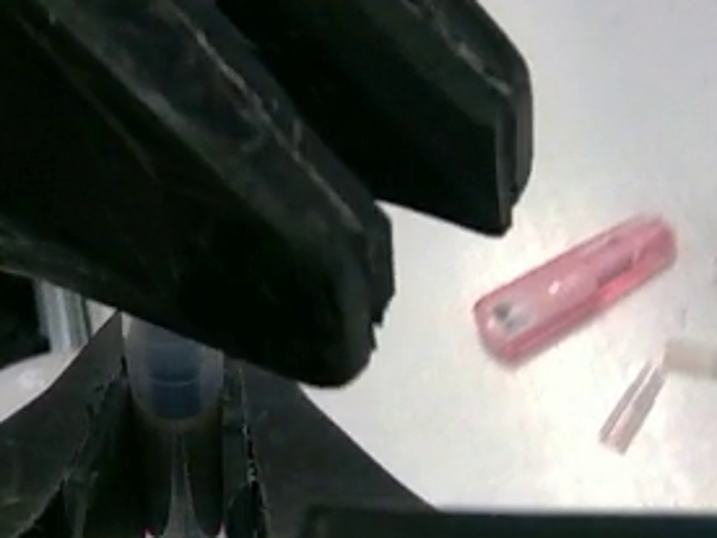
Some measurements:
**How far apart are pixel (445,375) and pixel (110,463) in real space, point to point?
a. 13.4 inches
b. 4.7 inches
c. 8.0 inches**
a. 13.4 inches

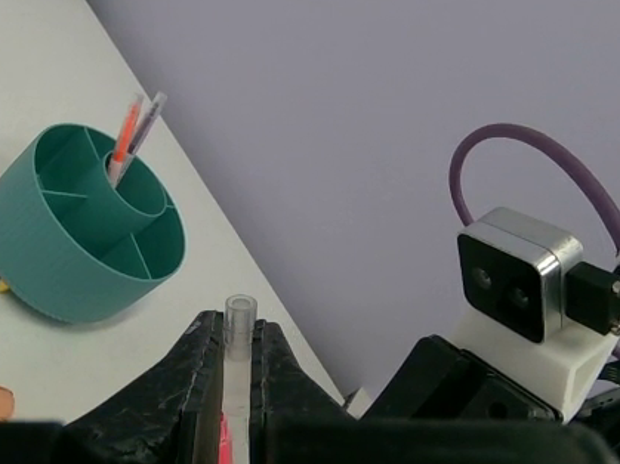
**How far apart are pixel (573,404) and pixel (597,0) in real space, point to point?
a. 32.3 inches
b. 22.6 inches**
b. 22.6 inches

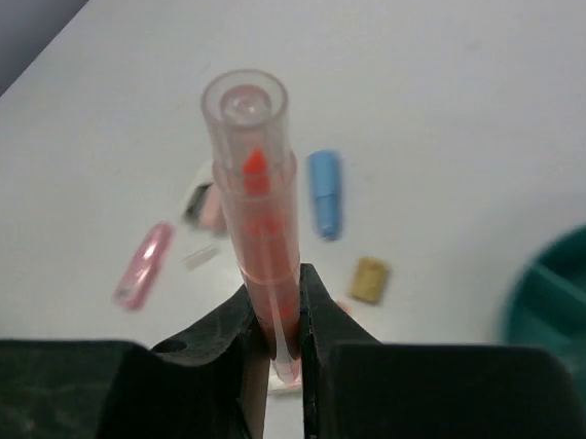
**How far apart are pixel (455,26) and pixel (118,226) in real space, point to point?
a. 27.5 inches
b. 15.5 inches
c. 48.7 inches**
b. 15.5 inches

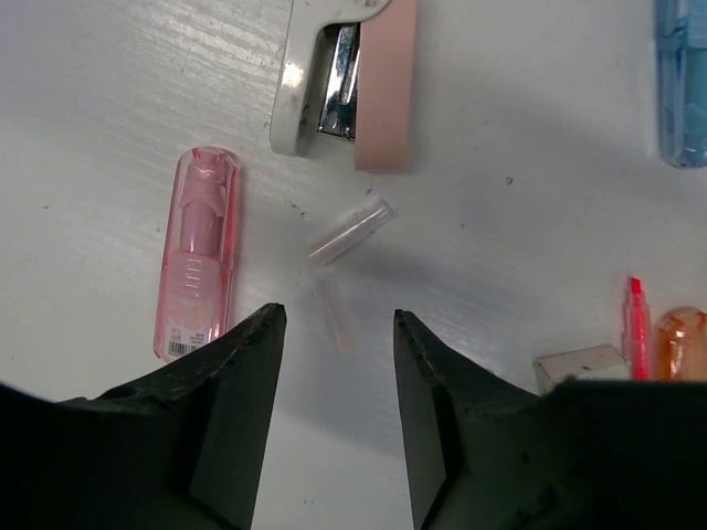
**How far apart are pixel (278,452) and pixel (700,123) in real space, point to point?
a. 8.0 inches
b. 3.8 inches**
a. 8.0 inches

